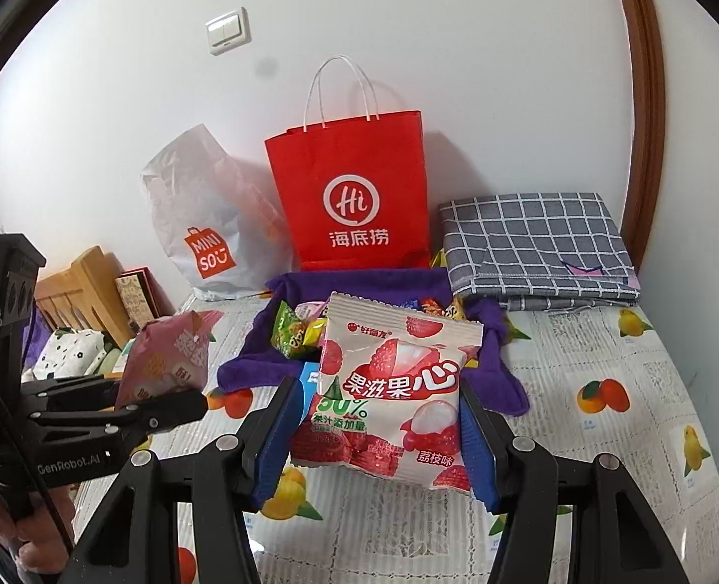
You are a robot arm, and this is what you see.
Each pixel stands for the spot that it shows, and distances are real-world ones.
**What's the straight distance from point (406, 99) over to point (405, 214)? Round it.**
Around 22 cm.

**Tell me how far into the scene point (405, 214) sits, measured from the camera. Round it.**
Around 44 cm.

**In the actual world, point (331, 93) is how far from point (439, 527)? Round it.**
Around 63 cm.

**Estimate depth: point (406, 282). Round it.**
Around 48 cm.

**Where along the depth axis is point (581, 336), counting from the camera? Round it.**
Around 35 cm.

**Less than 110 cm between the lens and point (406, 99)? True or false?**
True.

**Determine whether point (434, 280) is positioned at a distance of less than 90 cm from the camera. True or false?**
True.

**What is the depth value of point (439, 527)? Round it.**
Around 21 cm.

